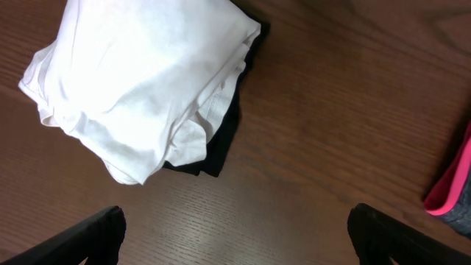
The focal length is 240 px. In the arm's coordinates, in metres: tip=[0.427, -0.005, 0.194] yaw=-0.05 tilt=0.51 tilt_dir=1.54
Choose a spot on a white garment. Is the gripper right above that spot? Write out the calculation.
White garment: pixel (128, 83)
Going straight down, the gripper lands at: (238, 168)
Gap right in the image ≈ -0.102 m
Gap up in the image ≈ 0.085 m
Image right, in the arm's axes = (cos(yaw), sin(yaw)) = (cos(-0.05), sin(-0.05)) = (0.999, -0.050)
Image up, in the arm's axes = (-sin(yaw), cos(yaw)) = (0.050, 0.999)
Move = gap right * image right + gap up * image up = -0.102 * (0.999, -0.050) + 0.085 * (0.050, 0.999) = (-0.098, 0.090) m
New position = tip + move = (0.427, -0.005) + (-0.098, 0.090) = (0.329, 0.085) m
Length of the move = sqrt((-0.098)^2 + 0.090^2) = 0.133 m
Lined up (within 0.02 m)? 0.133 >= 0.02, so no
